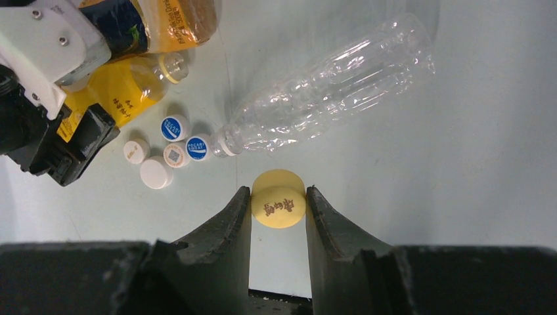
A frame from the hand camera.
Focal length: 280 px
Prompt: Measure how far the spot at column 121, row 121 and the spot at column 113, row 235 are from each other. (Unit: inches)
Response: 7.0 inches.

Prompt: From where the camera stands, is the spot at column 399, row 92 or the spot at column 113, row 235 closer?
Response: The spot at column 399, row 92.

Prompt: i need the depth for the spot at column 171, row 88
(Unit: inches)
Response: 12.7 inches.

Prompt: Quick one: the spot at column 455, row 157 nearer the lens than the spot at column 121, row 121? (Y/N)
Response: Y.

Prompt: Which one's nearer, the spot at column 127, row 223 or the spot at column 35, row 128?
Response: The spot at column 35, row 128.

